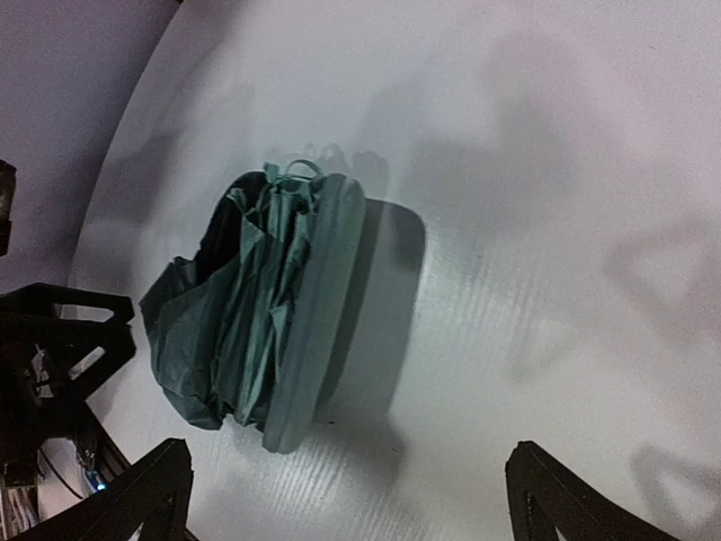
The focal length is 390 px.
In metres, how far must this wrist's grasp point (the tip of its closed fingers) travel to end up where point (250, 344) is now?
0.136

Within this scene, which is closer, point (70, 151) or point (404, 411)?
point (404, 411)

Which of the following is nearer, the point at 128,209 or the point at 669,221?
the point at 669,221

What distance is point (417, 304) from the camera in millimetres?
236

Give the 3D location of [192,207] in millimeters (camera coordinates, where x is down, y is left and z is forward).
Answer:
(-65, 165, 375)

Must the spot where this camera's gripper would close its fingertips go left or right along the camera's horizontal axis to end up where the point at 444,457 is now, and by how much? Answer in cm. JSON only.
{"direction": "right", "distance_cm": 5.6}

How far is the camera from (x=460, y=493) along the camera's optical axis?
19.8 cm

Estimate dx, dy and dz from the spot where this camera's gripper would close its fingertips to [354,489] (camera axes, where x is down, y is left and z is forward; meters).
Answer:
(0.095, -0.002, 0.138)

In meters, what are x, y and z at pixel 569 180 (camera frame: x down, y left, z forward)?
(-0.054, -0.130, 0.200)

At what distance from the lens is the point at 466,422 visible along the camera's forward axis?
0.206 m

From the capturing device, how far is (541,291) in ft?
0.655

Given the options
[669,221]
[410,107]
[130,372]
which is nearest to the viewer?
[669,221]

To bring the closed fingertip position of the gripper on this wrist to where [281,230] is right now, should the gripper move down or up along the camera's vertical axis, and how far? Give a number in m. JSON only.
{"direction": "up", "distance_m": 0.076}

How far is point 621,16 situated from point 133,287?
21.54 inches

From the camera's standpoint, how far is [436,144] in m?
0.249

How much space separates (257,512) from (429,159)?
0.302 m

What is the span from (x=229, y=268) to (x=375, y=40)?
233 millimetres

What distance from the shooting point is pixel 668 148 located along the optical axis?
16.9cm

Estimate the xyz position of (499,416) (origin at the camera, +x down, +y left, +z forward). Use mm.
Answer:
(83, -85, 198)

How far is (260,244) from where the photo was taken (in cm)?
21.8

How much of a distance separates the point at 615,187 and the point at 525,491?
0.603 feet

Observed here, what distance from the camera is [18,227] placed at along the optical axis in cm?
47.5

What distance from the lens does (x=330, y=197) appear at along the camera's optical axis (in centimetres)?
21.6

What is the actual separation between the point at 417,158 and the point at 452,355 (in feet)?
0.435

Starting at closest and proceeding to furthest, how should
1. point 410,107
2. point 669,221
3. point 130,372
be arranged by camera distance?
point 669,221, point 410,107, point 130,372

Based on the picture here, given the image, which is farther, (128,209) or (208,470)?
(128,209)

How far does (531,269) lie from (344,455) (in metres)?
0.169
